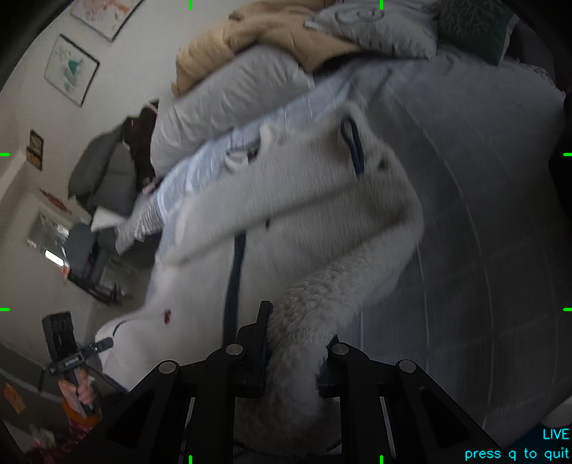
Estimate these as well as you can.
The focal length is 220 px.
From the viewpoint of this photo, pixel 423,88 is 26.1 cm away.
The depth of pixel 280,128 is 46.5 cm.
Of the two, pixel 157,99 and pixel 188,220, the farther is pixel 157,99.
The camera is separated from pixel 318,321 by 9.7 cm.
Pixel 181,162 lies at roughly 78.9 cm from the camera.
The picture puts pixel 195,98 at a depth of 58.8 cm.
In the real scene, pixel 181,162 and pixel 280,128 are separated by 54.0 cm, point to point.
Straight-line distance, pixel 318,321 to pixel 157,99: 163.0 cm.
